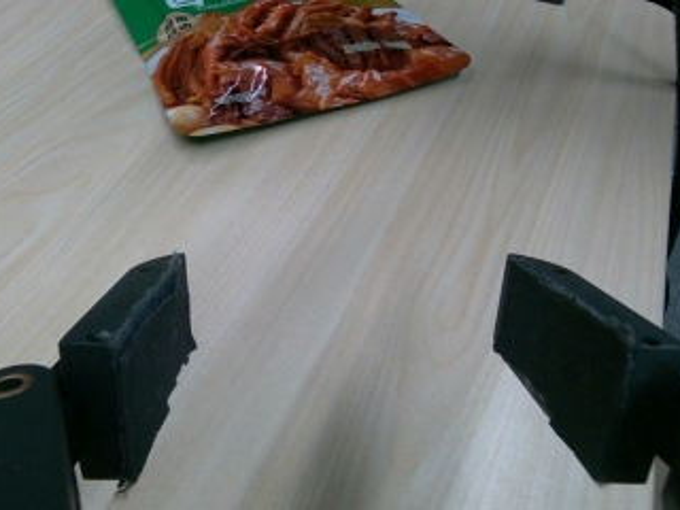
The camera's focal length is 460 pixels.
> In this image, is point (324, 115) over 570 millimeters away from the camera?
no
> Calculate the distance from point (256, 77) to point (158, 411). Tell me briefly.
Close to 186 millimeters.
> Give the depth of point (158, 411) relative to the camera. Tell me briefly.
Maybe 78 millimeters.
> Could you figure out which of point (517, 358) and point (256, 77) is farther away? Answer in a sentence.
It would be point (256, 77).
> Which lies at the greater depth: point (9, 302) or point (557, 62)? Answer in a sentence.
It would be point (557, 62).
